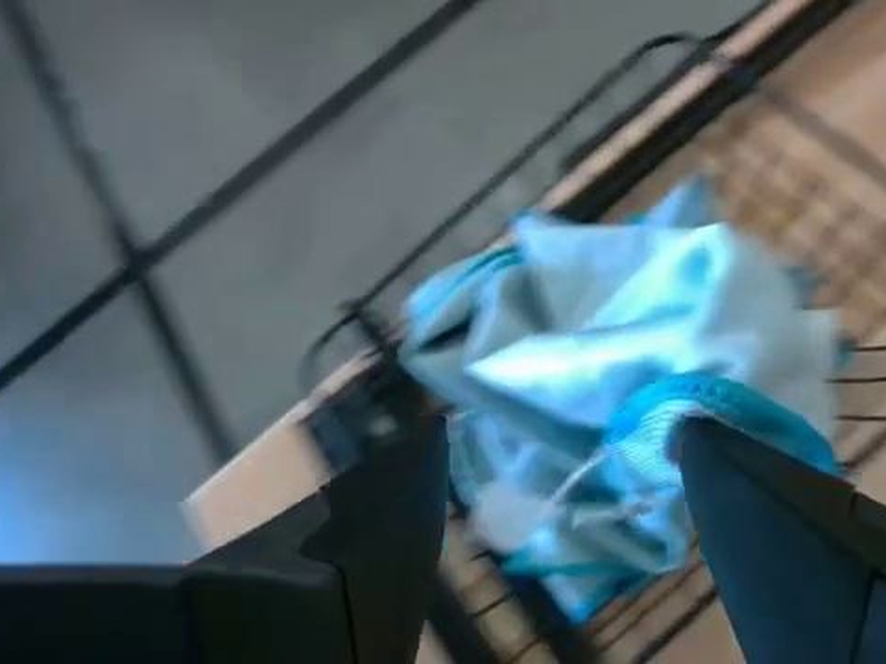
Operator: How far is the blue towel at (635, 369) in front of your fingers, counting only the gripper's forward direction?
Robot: 142 millimeters
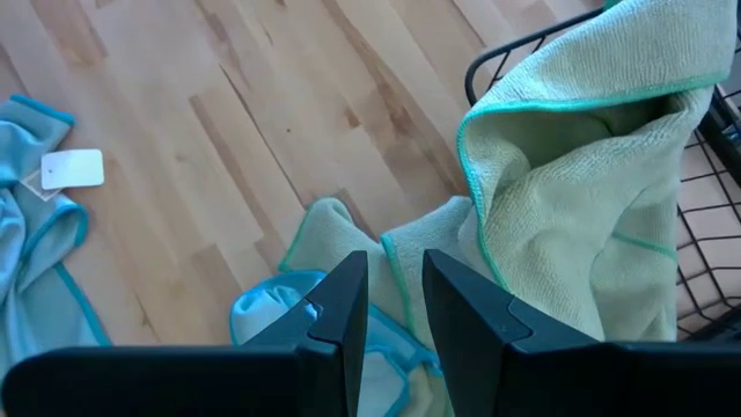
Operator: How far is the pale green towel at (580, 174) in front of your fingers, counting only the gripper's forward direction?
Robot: 109 millimeters
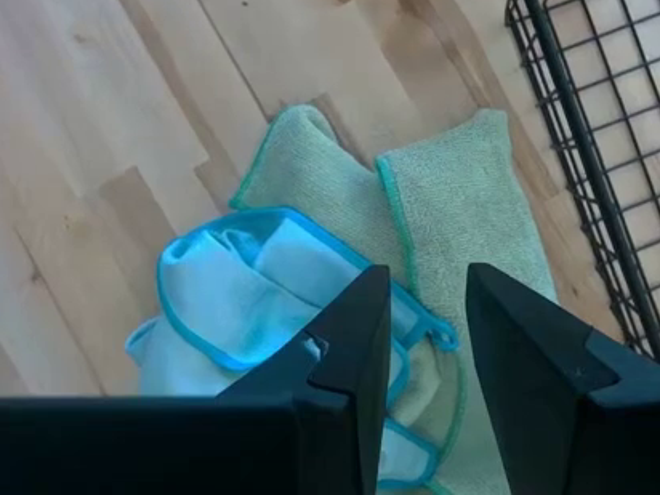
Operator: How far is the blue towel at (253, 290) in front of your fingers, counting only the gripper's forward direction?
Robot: 155 millimeters
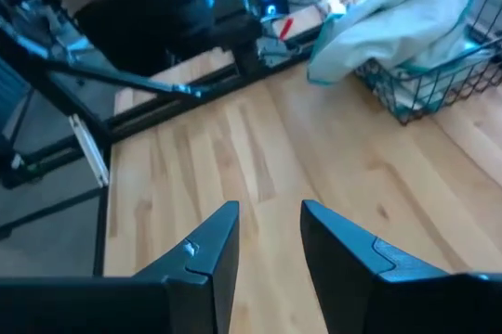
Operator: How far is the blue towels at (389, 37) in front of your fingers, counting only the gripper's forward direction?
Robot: 344 millimeters
